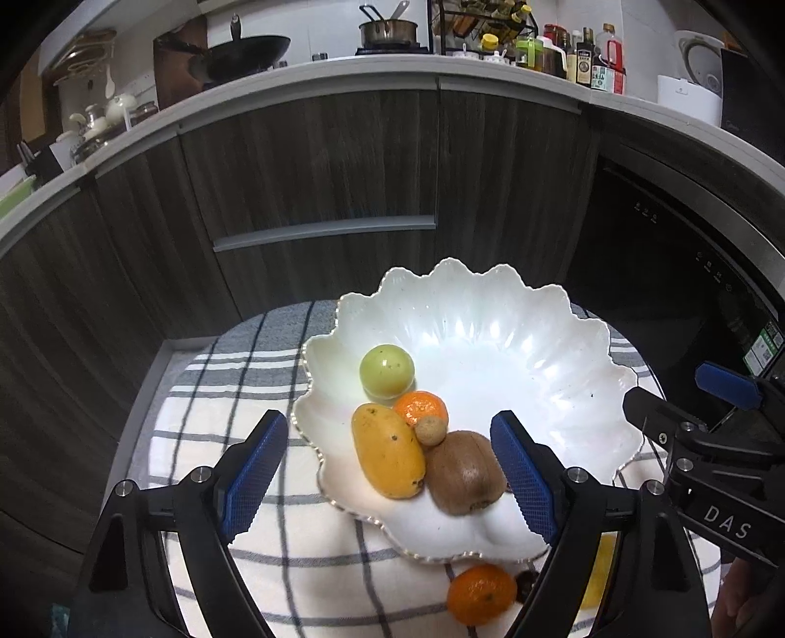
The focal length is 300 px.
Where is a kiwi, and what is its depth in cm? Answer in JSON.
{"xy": [466, 471], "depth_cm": 17.7}
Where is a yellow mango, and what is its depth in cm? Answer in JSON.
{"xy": [389, 457], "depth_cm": 18.7}
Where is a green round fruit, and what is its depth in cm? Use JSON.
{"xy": [386, 371], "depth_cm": 24.5}
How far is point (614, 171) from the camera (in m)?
0.47
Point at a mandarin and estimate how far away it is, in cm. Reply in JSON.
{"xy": [422, 408], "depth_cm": 22.5}
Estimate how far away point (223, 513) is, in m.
0.06
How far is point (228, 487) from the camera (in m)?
0.07
